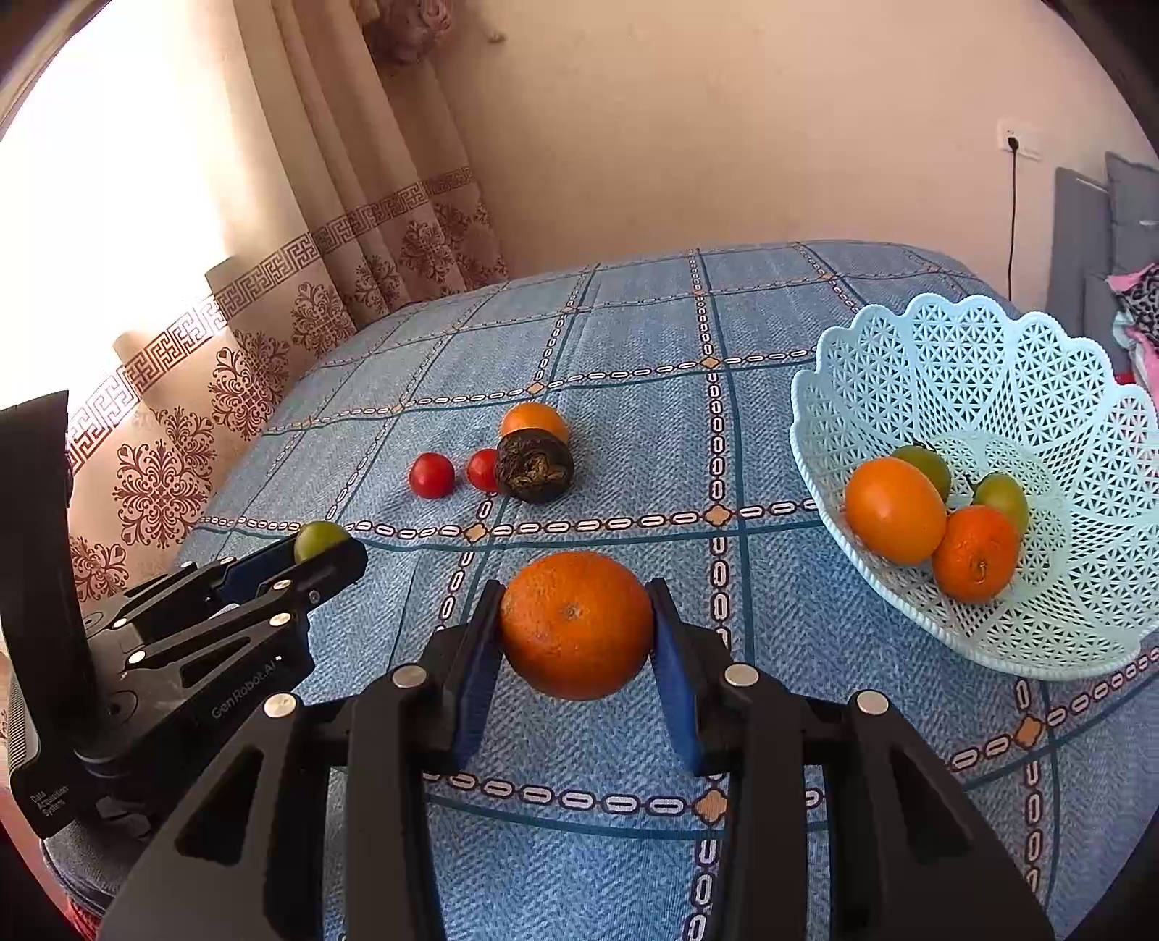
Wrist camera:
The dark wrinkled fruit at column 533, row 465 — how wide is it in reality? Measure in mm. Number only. 40
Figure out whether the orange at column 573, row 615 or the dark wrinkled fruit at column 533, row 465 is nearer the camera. orange
